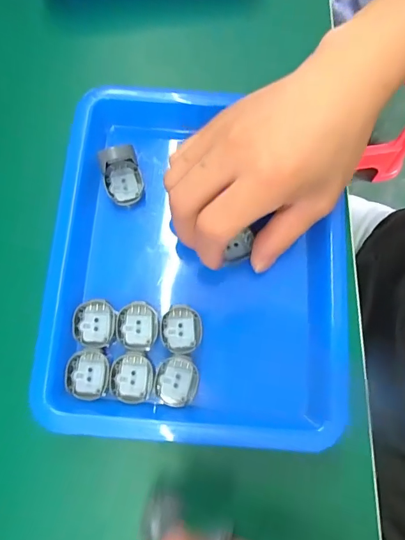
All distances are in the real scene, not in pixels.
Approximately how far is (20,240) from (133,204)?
0.199m

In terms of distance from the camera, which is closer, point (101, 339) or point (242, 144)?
point (242, 144)

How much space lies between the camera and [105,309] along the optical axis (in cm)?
24.6

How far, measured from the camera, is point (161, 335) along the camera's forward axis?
245 mm

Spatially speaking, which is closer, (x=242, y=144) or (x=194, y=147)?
(x=242, y=144)

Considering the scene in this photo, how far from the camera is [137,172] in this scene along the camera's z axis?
0.267 m

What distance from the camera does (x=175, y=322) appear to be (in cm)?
24.7

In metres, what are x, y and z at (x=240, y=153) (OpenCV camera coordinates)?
(0.018, -0.057, 0.197)

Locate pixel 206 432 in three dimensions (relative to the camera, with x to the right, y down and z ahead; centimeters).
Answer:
(0.2, 8.8, 22.0)

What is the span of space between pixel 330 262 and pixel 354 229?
21.4 cm

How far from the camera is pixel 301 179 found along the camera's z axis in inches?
7.77

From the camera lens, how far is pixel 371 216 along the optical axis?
0.457 metres

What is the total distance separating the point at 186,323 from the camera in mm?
247

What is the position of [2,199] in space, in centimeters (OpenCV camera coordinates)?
(-19.9, -7.0, 39.5)

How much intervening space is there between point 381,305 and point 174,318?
0.205 m

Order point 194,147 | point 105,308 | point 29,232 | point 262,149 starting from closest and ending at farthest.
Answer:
point 262,149
point 194,147
point 105,308
point 29,232

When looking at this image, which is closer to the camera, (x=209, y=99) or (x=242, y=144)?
(x=242, y=144)

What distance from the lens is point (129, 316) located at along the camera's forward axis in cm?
24.8

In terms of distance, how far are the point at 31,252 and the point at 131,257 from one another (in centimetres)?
19.4

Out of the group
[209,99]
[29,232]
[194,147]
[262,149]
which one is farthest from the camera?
[29,232]

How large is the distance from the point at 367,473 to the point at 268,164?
0.195 metres

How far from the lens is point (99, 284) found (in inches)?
10.15

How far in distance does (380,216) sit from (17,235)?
1.277ft
